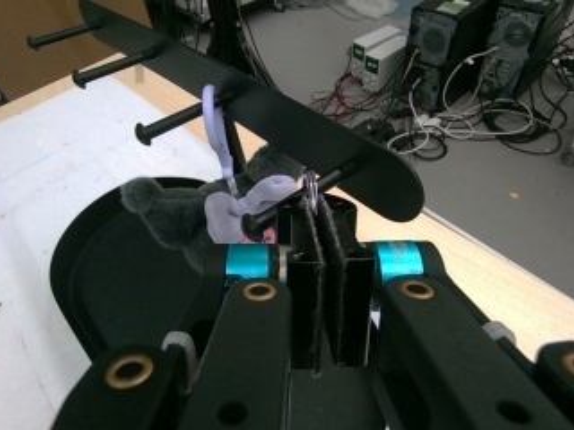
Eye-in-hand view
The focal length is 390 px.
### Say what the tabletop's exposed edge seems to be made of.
Light-coloured wood

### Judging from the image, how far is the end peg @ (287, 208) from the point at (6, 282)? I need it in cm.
34.0 centimeters

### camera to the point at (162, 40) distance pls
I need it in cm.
18.0 centimeters

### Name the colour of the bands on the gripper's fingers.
Bright blue-teal

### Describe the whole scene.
A black gripper reaches towards a black rack with several pegs, which stands over a dark tray on a table. A dark fuzzy item with a pale purple bow and loop hangs from one of the pegs. In the background, computers, boxes and tangled cables sit on a grey floor.

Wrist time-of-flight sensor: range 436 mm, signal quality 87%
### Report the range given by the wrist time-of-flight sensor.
436 mm

